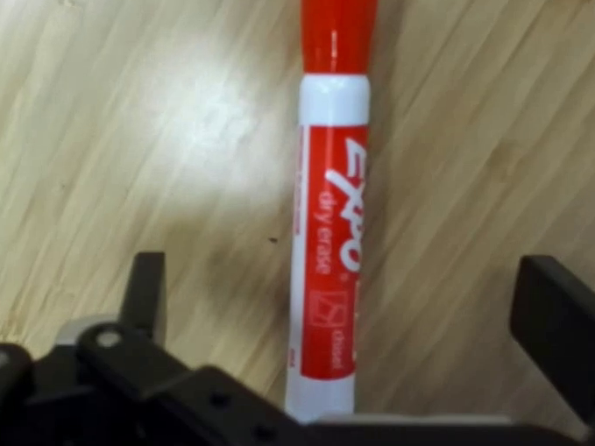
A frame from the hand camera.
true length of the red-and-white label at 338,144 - 6.3 centimeters
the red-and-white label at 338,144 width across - 1.3 centimeters
